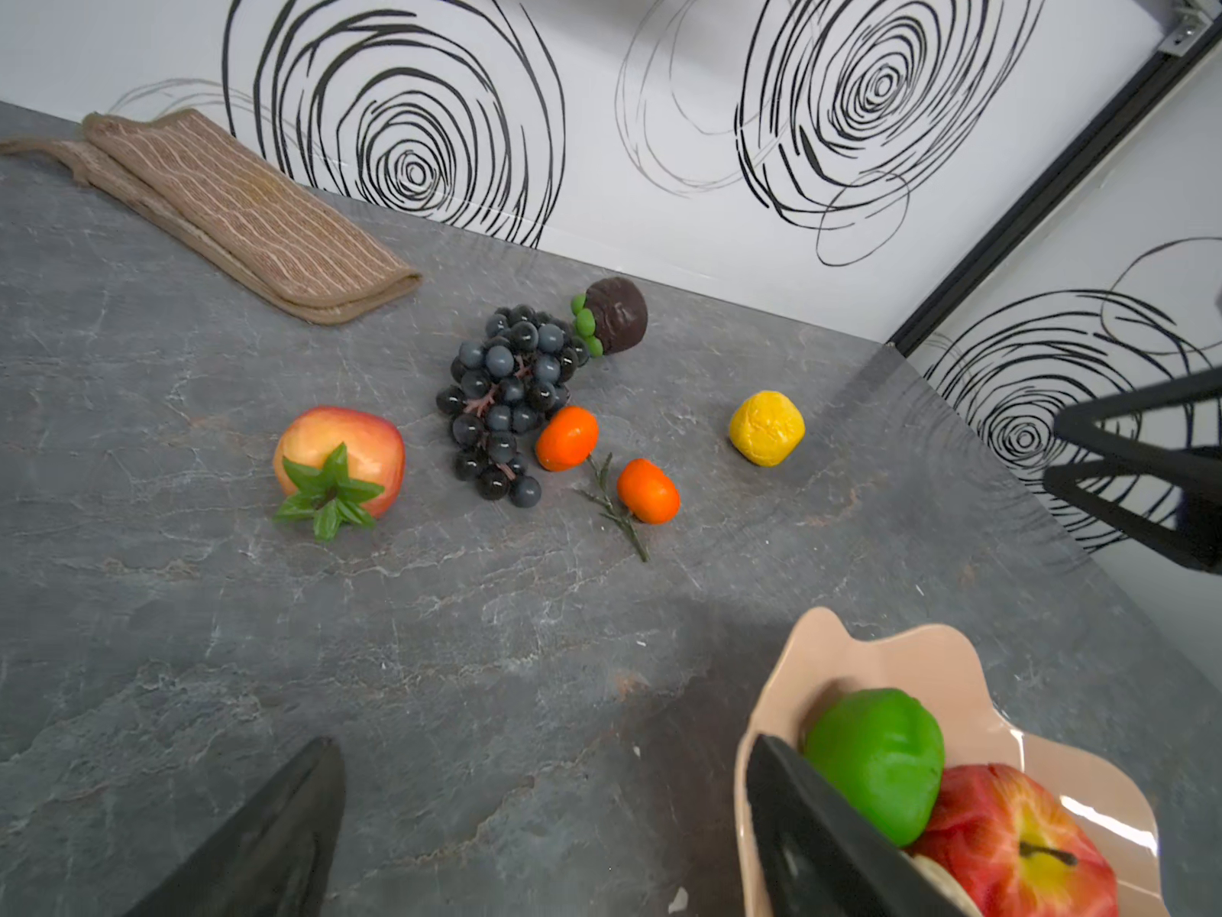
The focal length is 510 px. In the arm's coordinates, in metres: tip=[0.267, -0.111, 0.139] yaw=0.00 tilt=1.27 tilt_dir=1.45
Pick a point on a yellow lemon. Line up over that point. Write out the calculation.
Yellow lemon: at (769, 428)
Going straight down, the gripper lands at: (407, 884)
Gap right in the picture ≈ 0.232 m
Gap up in the picture ≈ 0.276 m
Picture right, in the arm's axes = (cos(yaw), sin(yaw)) = (cos(0.00), sin(0.00)) = (1.000, 0.000)
Picture up, in the arm's axes = (-sin(yaw), cos(yaw)) = (0.000, 1.000)
Move = gap right × picture right + gap up × picture up = 0.232 × (1.000, 0.000) + 0.276 × (0.000, 1.000) = (0.232, 0.276) m
Target = tip + move = (0.267, -0.111) + (0.232, 0.276) = (0.499, 0.165) m
Distance to move = √(0.232² + 0.276²) = 0.361 m
Lined up before moving (within 0.02 m)? 0.361 ≥ 0.02, so no
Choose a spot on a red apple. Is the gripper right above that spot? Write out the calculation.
Red apple: at (1003, 835)
Going straight down, the gripper lands at: (407, 884)
Gap right in the picture ≈ 0.221 m
Gap up in the picture ≈ 0.013 m
Picture right, in the arm's axes = (cos(yaw), sin(yaw)) = (cos(0.00), sin(0.00)) = (1.000, 0.000)
Picture up, in the arm's axes = (-sin(yaw), cos(yaw)) = (0.000, 1.000)
Move = gap right × picture right + gap up × picture up = 0.221 × (1.000, 0.000) + 0.013 × (0.000, 1.000) = (0.221, 0.013) m
Target = tip + move = (0.267, -0.111) + (0.221, 0.013) = (0.488, -0.098) m
Distance to move = √(0.221² + 0.013²) = 0.221 m
Lined up (within 0.02 m)? 0.221 ≥ 0.02, so no
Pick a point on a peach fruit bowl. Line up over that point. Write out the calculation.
Peach fruit bowl: at (927, 660)
Going straight down, the gripper lands at: (407, 884)
Gap right in the picture ≈ 0.250 m
Gap up in the picture ≈ 0.090 m
Picture right, in the arm's axes = (cos(yaw), sin(yaw)) = (cos(0.00), sin(0.00)) = (1.000, 0.000)
Picture up, in the arm's axes = (-sin(yaw), cos(yaw)) = (0.000, 1.000)
Move = gap right × picture right + gap up × picture up = 0.250 × (1.000, 0.000) + 0.090 × (0.000, 1.000) = (0.250, 0.090) m
Target = tip + move = (0.267, -0.111) + (0.250, 0.090) = (0.517, -0.021) m
Distance to move = √(0.250² + 0.090²) = 0.266 m
Lined up before moving (within 0.02 m)? 0.266 ≥ 0.02, so no
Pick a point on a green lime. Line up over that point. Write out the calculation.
Green lime: at (876, 743)
Going straight down, the gripper lands at: (407, 884)
Gap right in the picture ≈ 0.178 m
Gap up in the picture ≈ 0.042 m
Picture right, in the arm's axes = (cos(yaw), sin(yaw)) = (cos(0.00), sin(0.00)) = (1.000, 0.000)
Picture up, in the arm's axes = (-sin(yaw), cos(yaw)) = (0.000, 1.000)
Move = gap right × picture right + gap up × picture up = 0.178 × (1.000, 0.000) + 0.042 × (0.000, 1.000) = (0.178, 0.042) m
Target = tip + move = (0.267, -0.111) + (0.178, 0.042) = (0.445, -0.069) m
Distance to move = √(0.178² + 0.042²) = 0.183 m
Lined up before moving (within 0.02 m)? 0.183 ≥ 0.02, so no
